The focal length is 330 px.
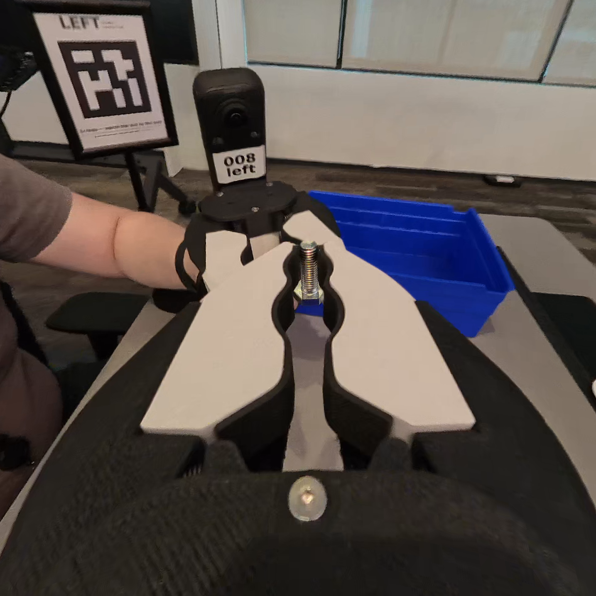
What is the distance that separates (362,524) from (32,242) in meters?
0.48

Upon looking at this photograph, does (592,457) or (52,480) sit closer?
(52,480)

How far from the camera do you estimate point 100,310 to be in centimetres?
64.0

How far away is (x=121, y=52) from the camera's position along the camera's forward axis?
70.8 cm

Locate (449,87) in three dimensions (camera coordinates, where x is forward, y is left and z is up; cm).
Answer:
(235.9, -116.6, 163.0)

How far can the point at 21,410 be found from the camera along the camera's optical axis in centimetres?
41.1

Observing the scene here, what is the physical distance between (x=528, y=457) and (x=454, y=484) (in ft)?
0.06

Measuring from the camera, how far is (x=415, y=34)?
220.3 centimetres

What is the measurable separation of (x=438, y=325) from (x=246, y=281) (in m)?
0.06

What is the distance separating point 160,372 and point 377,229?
551mm

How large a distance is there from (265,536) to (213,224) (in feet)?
0.68

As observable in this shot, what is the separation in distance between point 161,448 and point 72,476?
14 millimetres

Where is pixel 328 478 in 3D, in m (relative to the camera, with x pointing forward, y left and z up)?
(0.056, -0.005, -0.028)

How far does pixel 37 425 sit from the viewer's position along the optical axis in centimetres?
42.7

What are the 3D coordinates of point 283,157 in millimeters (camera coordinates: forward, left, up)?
(2844, 123, 1256)

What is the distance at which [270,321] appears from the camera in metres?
0.09

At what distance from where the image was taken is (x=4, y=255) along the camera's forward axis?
15.85 inches

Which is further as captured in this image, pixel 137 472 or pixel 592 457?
pixel 592 457

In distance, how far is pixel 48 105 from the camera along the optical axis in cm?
256.2

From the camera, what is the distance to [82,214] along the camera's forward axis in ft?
1.41
